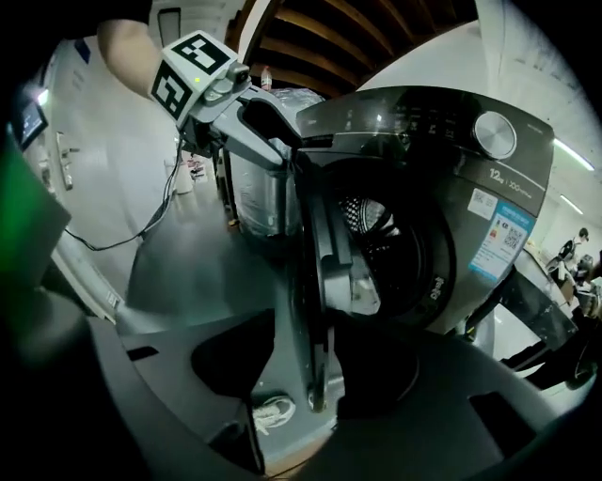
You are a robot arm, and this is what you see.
- Tell me by how much point (x=362, y=158) is farther from the camera than point (x=229, y=128). Say it as you would aloud.
- Twelve centimetres.
- Estimate the distance between the camera and point (x=307, y=119). Say it as you would aloud.
- Thirty-four centimetres.
- Estimate how far from the lens point (x=202, y=198) is. Say it as you would aloud.
- Two hundred thirty-six centimetres.
